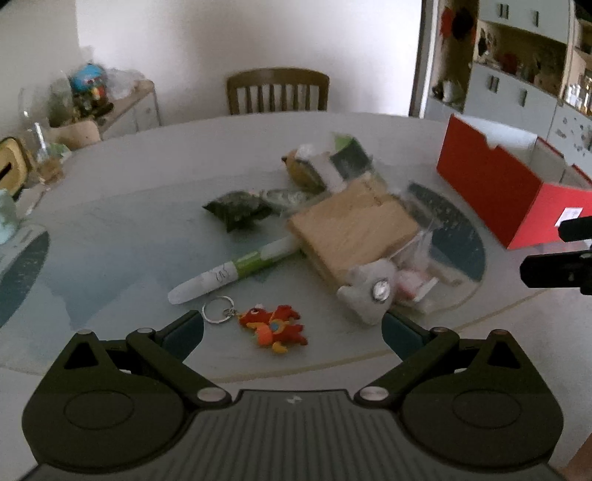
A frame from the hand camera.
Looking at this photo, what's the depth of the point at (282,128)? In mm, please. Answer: 544 millimeters
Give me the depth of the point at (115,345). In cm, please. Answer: 8.3 centimeters
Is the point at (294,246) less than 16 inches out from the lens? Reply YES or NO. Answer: YES
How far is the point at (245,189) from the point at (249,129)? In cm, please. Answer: 23.7 centimeters
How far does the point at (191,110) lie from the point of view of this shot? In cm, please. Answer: 114.4 centimeters
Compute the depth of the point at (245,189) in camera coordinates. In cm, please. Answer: 37.5 centimeters
